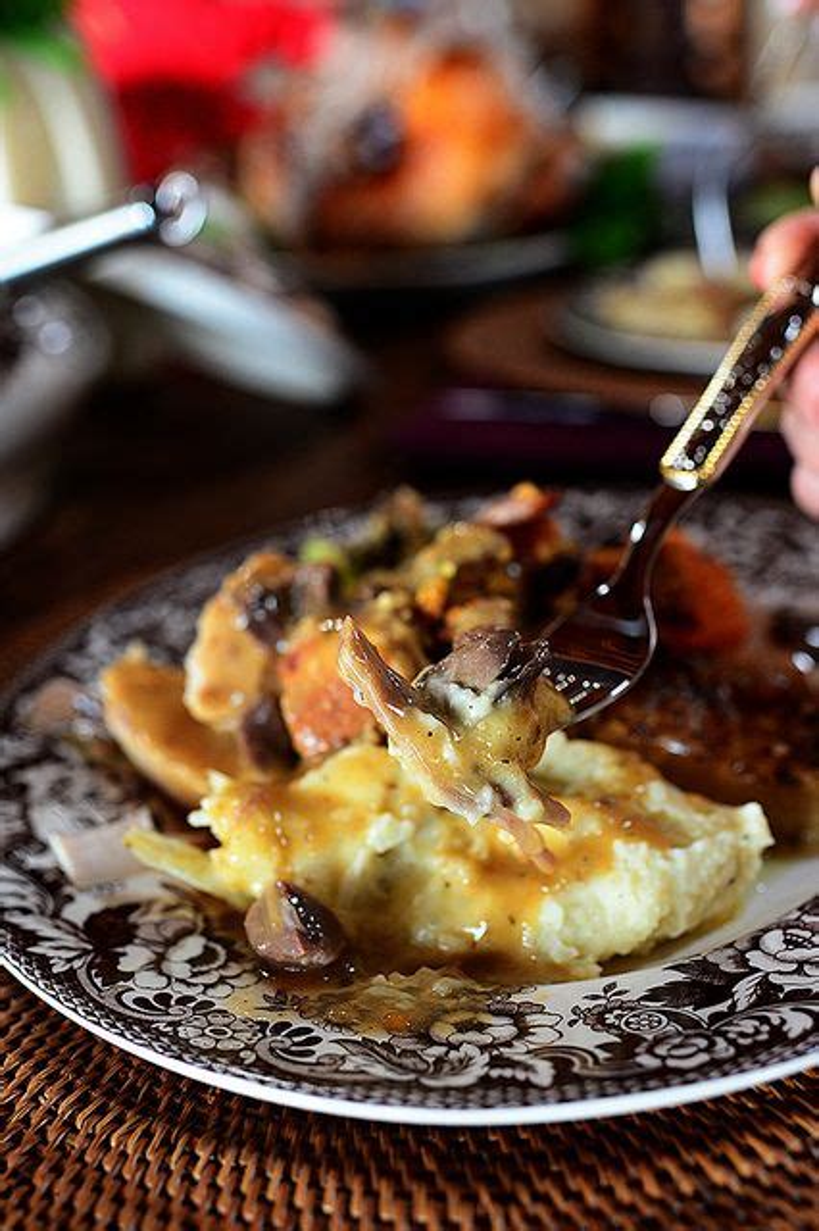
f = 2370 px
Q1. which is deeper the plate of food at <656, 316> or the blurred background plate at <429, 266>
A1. blurred background plate

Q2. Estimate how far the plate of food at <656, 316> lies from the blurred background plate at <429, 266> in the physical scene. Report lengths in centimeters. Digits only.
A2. 34.7

